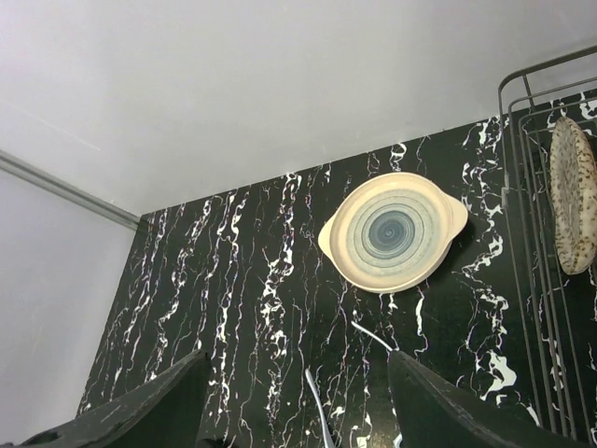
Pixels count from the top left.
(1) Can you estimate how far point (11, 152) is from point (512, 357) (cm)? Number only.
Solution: 95.9
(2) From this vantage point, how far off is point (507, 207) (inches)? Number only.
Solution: 17.0
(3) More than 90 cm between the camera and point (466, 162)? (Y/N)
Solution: N
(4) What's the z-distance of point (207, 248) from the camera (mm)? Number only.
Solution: 701
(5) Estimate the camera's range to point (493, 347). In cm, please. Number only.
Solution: 40.2
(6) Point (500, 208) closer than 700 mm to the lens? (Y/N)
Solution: Y
